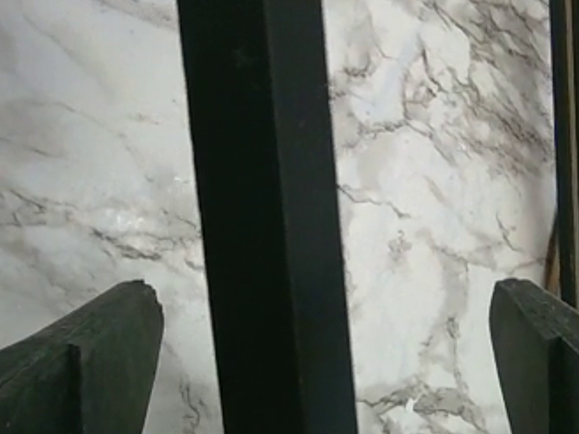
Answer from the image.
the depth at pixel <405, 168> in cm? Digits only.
36.9

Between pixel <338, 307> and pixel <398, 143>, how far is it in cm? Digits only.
24.4

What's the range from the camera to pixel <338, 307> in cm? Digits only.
13.5

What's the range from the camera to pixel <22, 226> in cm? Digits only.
26.4

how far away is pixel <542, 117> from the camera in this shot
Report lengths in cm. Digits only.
43.6

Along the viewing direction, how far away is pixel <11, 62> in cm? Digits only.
26.2

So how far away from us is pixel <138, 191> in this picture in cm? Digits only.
28.9

